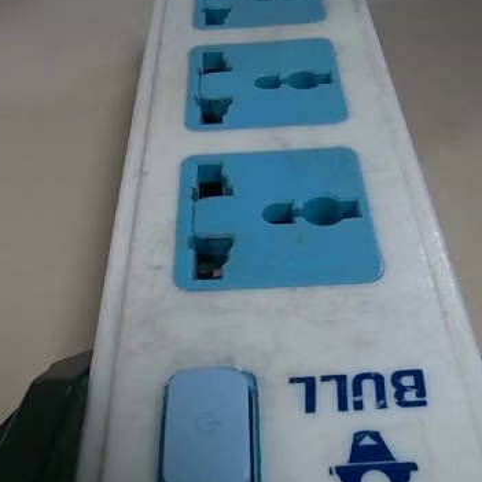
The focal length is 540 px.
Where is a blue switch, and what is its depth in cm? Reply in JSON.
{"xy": [212, 440], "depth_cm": 6.6}
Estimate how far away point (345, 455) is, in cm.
6.7
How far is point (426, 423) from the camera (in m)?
0.07
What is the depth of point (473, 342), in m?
0.07
